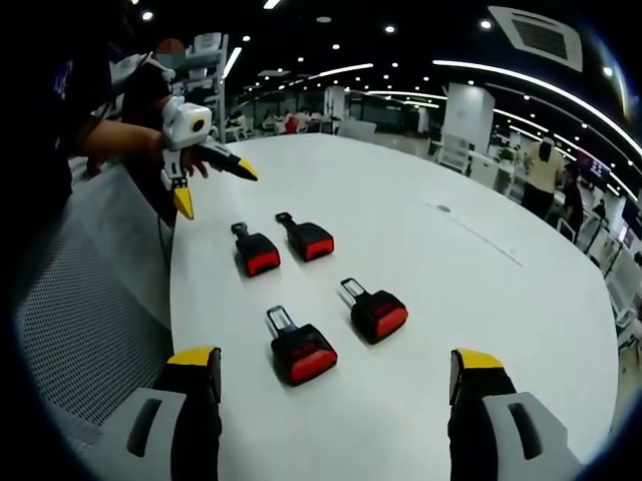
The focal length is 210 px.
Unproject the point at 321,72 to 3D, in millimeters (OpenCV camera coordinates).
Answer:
(-195, -5242, 4735)

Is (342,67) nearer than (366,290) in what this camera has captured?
No

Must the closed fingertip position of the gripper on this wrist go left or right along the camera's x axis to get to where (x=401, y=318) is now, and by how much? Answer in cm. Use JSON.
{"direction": "right", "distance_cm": 7.5}

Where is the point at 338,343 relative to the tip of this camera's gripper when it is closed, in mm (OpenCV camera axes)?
(7, 37, 82)

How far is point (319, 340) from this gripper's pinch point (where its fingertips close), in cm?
6.1

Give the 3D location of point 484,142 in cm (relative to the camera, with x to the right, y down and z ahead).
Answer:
(354.7, -241.4, 343.4)

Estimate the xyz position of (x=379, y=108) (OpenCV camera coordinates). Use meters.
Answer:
(1.510, -4.103, 5.137)

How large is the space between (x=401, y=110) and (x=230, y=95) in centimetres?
507.7

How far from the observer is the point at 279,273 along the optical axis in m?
0.289

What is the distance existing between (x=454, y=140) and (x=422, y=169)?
2.209 m

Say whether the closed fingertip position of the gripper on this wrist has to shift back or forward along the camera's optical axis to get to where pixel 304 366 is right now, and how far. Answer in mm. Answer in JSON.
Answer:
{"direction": "forward", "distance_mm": 37}

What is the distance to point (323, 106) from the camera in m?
5.399

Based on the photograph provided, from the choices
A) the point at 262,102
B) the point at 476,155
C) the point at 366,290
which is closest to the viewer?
the point at 366,290

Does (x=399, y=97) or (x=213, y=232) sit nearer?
(x=213, y=232)

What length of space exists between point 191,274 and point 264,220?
0.587 ft

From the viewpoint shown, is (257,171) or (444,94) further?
(444,94)

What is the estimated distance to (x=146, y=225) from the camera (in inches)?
11.54

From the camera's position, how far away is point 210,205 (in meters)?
0.461

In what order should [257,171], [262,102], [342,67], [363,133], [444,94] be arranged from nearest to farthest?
1. [257,171]
2. [363,133]
3. [444,94]
4. [342,67]
5. [262,102]

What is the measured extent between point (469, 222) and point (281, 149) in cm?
95.0

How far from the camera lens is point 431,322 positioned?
227 millimetres

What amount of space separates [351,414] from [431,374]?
0.092 meters

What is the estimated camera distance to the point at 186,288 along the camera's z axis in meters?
0.251

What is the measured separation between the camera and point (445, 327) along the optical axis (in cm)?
22.0

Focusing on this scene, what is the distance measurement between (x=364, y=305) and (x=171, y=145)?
13.83 inches

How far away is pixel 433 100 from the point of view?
4.190 meters

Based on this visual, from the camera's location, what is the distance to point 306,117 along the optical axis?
493.5 centimetres
